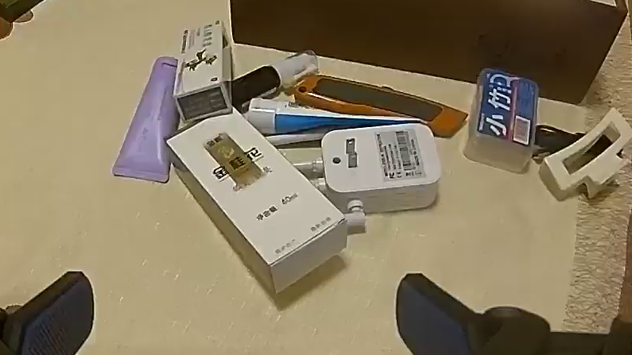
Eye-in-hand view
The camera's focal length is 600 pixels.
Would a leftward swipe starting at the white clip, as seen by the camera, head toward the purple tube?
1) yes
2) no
1
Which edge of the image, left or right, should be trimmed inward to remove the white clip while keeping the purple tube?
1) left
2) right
2
